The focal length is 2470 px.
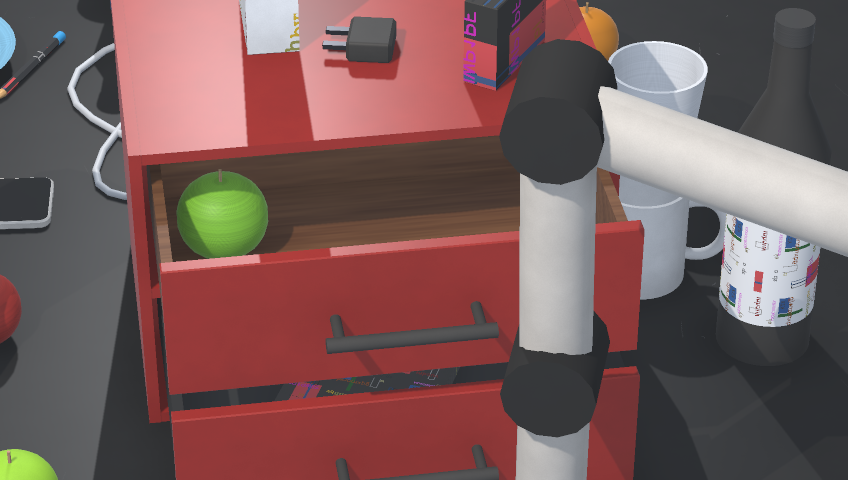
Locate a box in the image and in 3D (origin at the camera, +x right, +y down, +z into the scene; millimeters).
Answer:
[500, 38], at (57, -150, 1834)

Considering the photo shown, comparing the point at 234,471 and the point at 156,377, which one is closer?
the point at 234,471

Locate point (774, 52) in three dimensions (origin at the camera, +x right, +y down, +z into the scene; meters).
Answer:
(0.263, -0.141, 1.856)

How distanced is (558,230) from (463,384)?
243 millimetres

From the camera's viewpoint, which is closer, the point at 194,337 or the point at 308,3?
the point at 194,337

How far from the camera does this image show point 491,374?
1.959m

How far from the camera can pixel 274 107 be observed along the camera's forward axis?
183.7 cm

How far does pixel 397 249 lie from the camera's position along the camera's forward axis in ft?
5.608

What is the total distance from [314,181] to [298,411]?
10.35 inches

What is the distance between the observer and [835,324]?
2.033 metres

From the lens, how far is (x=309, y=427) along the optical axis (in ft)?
5.802

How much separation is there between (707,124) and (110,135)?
85.8 cm

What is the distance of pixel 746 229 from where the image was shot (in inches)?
75.66

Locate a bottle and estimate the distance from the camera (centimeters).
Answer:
(757, 254), 192.8 centimeters

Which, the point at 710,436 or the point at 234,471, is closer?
the point at 234,471

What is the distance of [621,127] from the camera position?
4.983 ft

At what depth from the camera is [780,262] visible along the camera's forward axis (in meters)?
1.928

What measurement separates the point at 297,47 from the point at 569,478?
42.1 cm

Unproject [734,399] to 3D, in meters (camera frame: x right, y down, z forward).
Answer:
(0.245, 0.126, 1.953)
